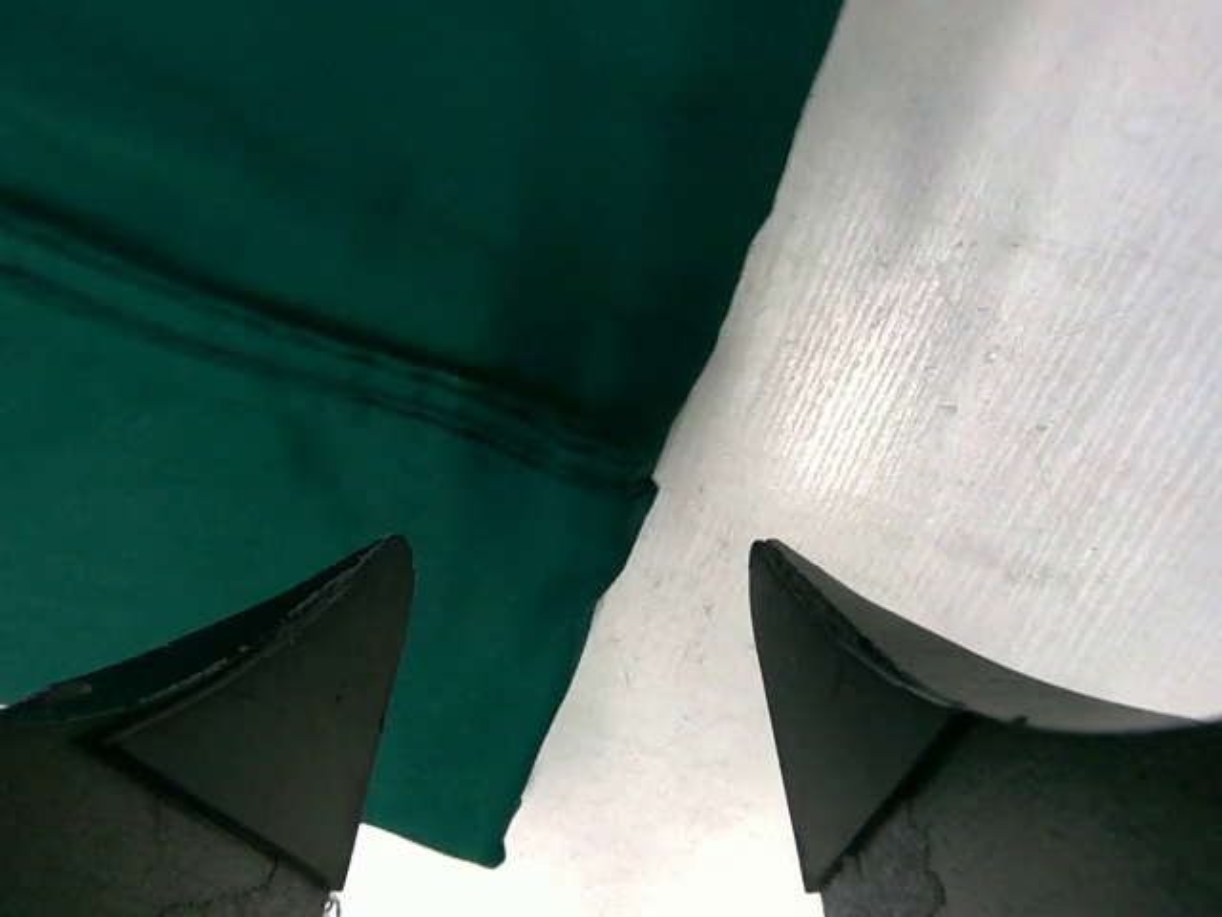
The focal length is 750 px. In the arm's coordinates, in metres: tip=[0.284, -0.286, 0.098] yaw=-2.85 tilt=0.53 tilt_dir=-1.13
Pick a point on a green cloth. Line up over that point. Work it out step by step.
Green cloth: at (363, 268)
Spot straight below the gripper: (615, 439)
Offset right in the picture ≈ -0.067 m
Offset up in the picture ≈ 0.048 m
Picture right, in the arm's axes = (cos(yaw), sin(yaw)) = (cos(-2.85), sin(-2.85)) = (-0.958, -0.287)
Picture up, in the arm's axes = (-sin(yaw), cos(yaw)) = (0.287, -0.958)
Move = offset right × picture right + offset up × picture up = -0.067 × (-0.958, -0.287) + 0.048 × (0.287, -0.958) = (0.078, -0.027) m
New position = tip + move = (0.284, -0.286) + (0.078, -0.027) = (0.362, -0.313) m
Distance to move = √(0.078² + (-0.027)²) = 0.083 m
Lined up before moving (within 0.02 m)? 0.083 ≥ 0.02, so no
